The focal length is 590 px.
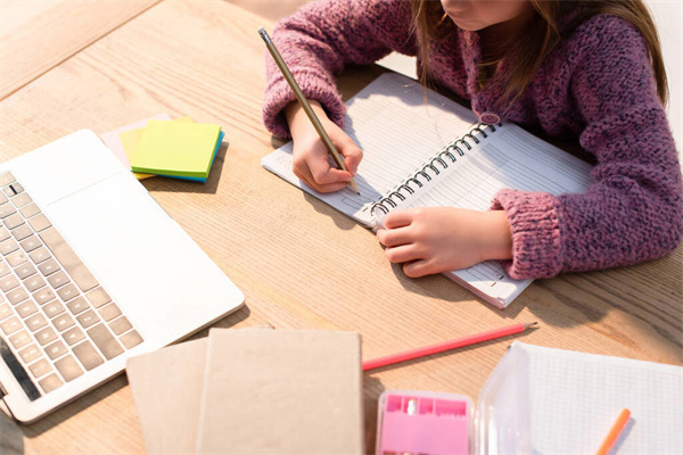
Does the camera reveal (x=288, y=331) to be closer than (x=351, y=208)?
Yes

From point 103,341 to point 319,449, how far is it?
0.24m

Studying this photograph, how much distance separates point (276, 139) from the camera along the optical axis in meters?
0.76

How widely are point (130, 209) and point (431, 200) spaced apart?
34 cm

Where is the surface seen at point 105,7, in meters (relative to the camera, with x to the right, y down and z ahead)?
(-0.37, -0.34, 0.91)

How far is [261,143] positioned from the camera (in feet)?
2.46

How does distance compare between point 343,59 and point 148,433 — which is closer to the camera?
point 148,433

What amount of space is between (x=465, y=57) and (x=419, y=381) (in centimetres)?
47

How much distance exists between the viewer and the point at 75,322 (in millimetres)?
542

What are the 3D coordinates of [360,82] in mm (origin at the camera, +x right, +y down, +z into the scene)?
(27, -209, 845)

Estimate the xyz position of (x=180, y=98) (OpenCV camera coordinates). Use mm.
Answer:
(-217, -174, 789)

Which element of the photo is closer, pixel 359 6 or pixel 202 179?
pixel 202 179

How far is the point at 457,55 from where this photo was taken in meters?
0.83

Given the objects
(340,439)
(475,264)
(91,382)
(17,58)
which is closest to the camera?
(340,439)

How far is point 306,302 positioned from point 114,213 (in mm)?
236

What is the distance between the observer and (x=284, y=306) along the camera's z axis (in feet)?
1.91

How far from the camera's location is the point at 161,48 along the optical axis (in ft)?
2.81

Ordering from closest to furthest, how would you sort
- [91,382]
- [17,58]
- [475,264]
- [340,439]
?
1. [340,439]
2. [91,382]
3. [475,264]
4. [17,58]

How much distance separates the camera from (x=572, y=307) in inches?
22.9

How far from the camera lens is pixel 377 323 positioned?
1.85 ft

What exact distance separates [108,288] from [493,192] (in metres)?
0.43

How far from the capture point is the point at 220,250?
63 cm

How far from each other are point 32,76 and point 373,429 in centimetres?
67
